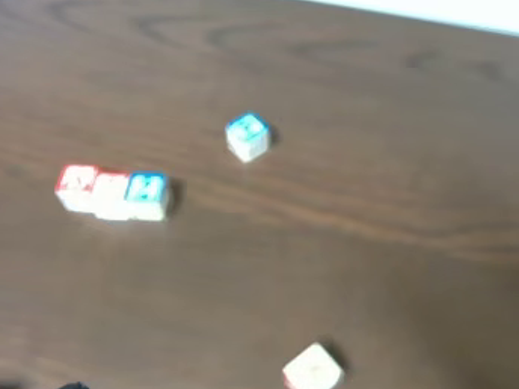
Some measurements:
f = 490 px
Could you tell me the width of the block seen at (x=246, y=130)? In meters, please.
I'd put it at 0.042 meters.
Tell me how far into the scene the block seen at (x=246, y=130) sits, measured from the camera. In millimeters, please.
Maybe 472 millimeters.
